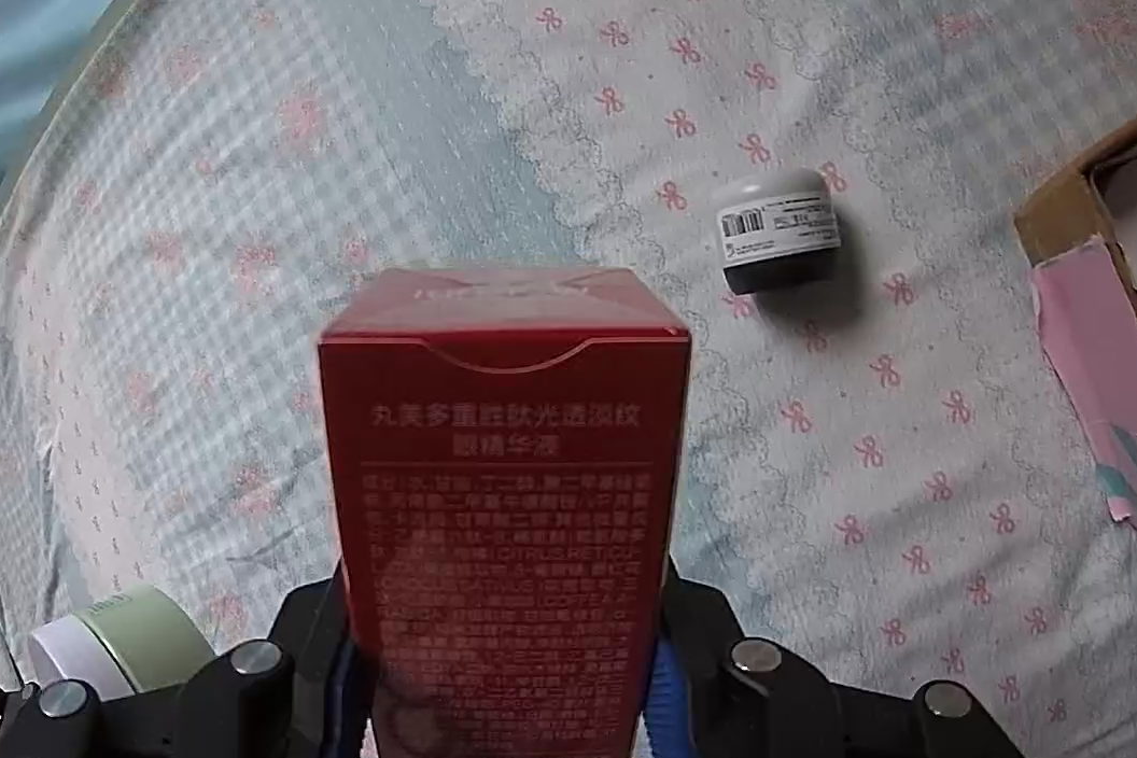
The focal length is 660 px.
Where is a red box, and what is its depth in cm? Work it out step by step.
Location: (505, 542)
Endpoints: (341, 563), (667, 563)
Size in pixels = 667 - 341 = 326 px
Physical size ≈ 4.1 cm
Depth = focal length × physical size / size in pixels = 660 × 4.1 / 326 = 8.3 cm
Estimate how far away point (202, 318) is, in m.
0.456
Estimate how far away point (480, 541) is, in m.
0.077
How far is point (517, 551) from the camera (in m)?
0.077
